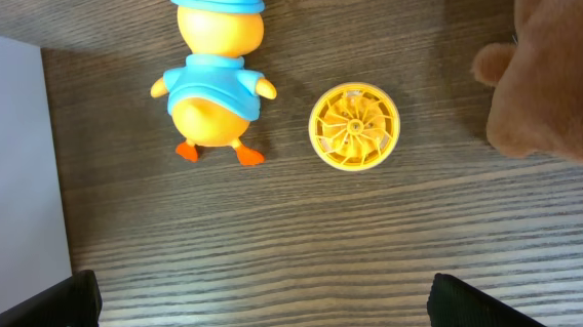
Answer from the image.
1. Versus the duck, is the brown plush toy further right or further left in the image?
right
2. As the image shows it, is the yellow disc left or right of the duck?
right
3. Picture the gripper moving 20 centimetres forward the way it points: would its fingertips end up short of the yellow disc? Yes or no?
No
